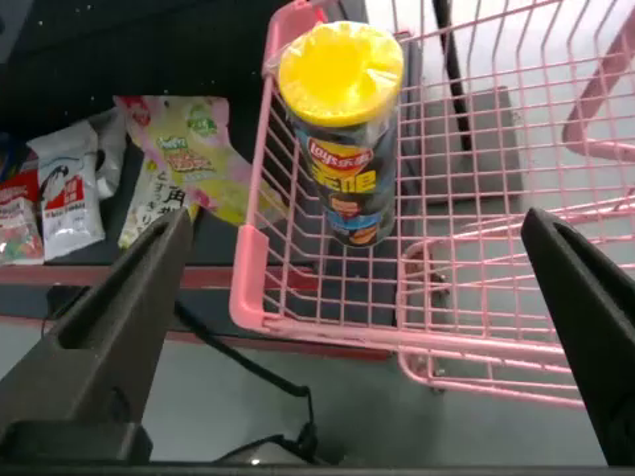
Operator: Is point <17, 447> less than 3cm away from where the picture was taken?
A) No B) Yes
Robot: A
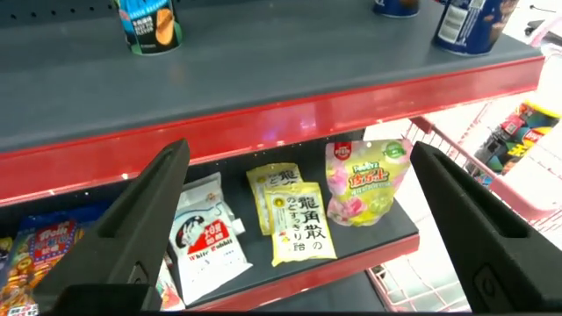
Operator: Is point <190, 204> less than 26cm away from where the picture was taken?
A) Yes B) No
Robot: B
